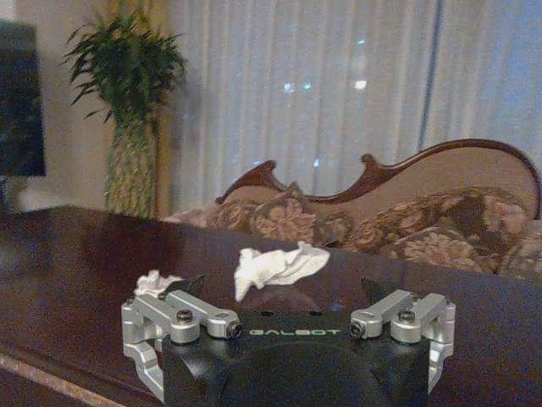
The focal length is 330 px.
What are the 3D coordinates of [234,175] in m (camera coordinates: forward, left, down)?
(2.785, 0.278, -0.257)

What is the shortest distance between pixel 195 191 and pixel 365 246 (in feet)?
5.83

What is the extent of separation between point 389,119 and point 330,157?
481mm

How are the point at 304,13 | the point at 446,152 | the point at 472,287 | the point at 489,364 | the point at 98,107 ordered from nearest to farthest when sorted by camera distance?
the point at 489,364 < the point at 472,287 < the point at 446,152 < the point at 304,13 < the point at 98,107

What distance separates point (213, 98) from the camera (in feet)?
9.00

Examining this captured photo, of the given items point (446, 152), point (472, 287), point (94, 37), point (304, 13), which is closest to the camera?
point (472, 287)

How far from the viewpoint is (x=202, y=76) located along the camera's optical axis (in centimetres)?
274.6

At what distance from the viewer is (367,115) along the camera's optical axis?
7.731 feet

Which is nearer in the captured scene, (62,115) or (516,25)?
(516,25)

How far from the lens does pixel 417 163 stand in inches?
68.08

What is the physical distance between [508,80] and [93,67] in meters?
2.60

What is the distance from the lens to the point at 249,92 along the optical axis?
8.628 ft

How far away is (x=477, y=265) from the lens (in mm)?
1284

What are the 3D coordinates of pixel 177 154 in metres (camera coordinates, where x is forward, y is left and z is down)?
(2.921, 0.793, -0.449)

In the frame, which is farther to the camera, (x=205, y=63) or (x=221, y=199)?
(x=205, y=63)

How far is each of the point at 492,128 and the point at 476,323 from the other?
220.7 centimetres

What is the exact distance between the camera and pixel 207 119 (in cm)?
278.7

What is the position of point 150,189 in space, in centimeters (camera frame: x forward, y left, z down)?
(234.3, 82.8, -11.5)

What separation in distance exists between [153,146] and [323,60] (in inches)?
60.04

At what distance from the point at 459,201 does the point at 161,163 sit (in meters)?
2.31

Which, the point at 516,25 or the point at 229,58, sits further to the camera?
the point at 229,58

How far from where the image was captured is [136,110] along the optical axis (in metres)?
2.13

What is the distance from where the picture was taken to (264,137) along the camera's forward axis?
8.677 ft
